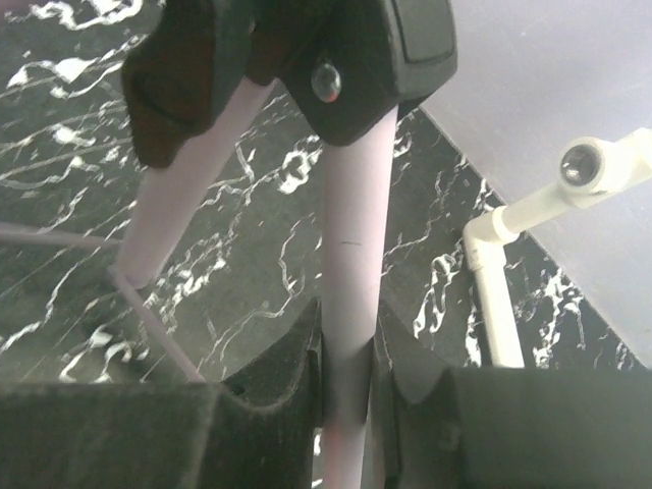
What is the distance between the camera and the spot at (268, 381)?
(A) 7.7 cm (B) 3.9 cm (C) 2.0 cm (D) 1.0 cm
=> (A) 7.7 cm
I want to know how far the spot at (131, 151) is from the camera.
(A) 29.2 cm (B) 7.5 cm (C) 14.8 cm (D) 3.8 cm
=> (A) 29.2 cm
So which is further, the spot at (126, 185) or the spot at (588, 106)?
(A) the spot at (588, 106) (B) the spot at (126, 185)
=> (A) the spot at (588, 106)
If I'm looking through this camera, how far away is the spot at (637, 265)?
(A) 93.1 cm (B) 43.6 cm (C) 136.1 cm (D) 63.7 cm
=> (B) 43.6 cm
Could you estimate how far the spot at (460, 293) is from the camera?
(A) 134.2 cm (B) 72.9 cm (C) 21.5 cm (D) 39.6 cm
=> (D) 39.6 cm
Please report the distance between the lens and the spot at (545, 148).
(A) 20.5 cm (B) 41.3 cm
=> (B) 41.3 cm
